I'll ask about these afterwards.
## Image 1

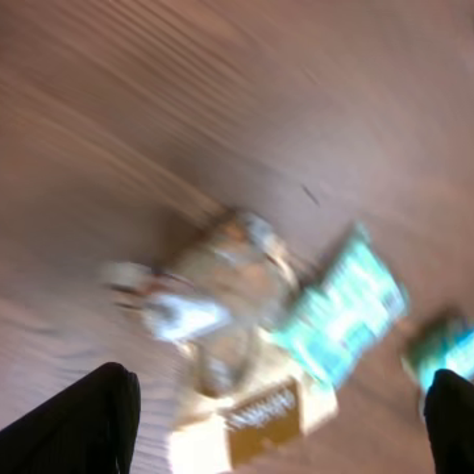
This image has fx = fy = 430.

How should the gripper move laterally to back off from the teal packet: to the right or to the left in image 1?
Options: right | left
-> left
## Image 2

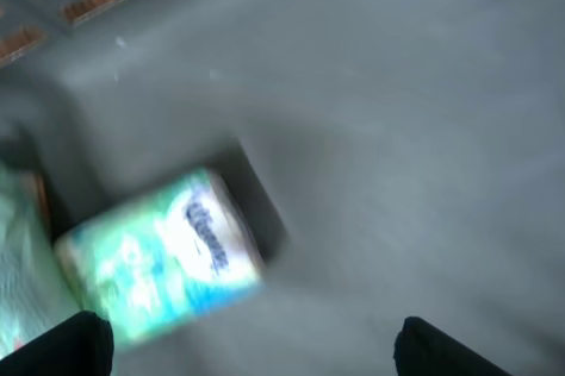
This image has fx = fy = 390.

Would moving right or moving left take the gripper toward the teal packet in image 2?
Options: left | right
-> left
